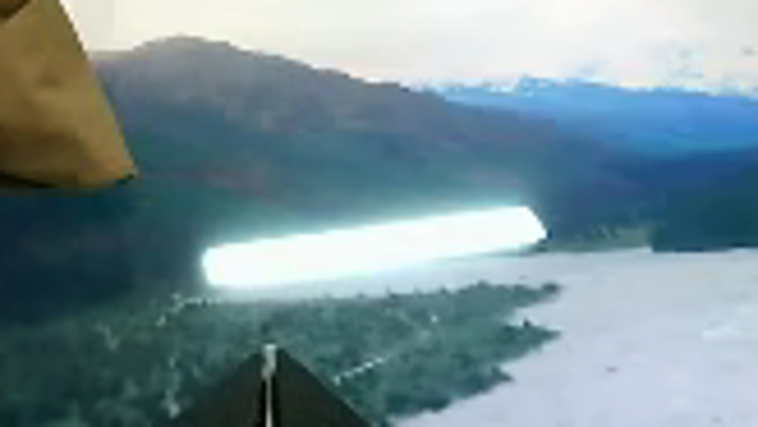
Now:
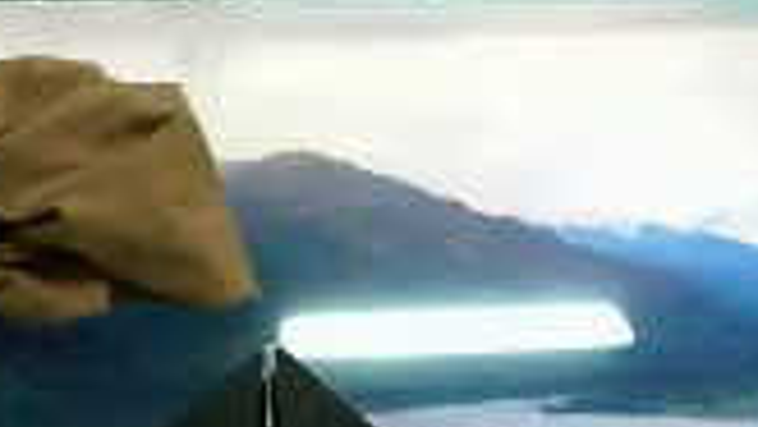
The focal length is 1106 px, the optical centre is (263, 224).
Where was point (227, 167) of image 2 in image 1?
[101, 55]
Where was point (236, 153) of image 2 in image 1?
[113, 44]
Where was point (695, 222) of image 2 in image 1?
[573, 73]
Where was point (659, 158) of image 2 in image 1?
[536, 16]
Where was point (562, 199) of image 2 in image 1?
[442, 62]
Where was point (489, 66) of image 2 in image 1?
out of view
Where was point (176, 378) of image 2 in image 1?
[58, 262]
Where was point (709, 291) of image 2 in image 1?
[589, 135]
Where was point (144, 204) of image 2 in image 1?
[8, 88]
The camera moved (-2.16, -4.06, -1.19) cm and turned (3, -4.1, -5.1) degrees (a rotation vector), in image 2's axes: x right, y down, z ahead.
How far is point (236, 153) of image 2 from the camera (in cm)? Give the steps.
Match in image 1: (113, 44)
Lens distortion: small
With the camera's turn undone = (113, 44) rotated by (-3, 4.1, 5.1) degrees = (207, 95)
Disparity in y = 95 - 153 = -58 px
Pixels from centre = 95 - 224 = -129 px
Depth = (focal length · move down - pixels from centre · move ahead) / disparity = (1106 · (-4.06) - (-129) · (-1.19)) / (-58) = (-4490.36 - 153.51) / (-58) = -4643.87 / (-58) = 80.1 cm
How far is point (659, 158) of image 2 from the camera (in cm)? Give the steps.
Match in image 1: (536, 16)
Lens distortion: small
With the camera's turn undone = (536, 16) rotated by (-3, 4.1, 5.1) degrees = (634, 101)
Disparity in y = 101 - 158 = -57 px
Pixels from centre = 101 - 224 = -123 px
Depth = (focal length · move down - pixels from centre · move ahead) / disparity = (1106 · (-4.06) - (-123) · (-1.19)) / (-57) = (-4490.36 - 146.37) / (-57) = -4636.73 / (-57) = 81.3 cm
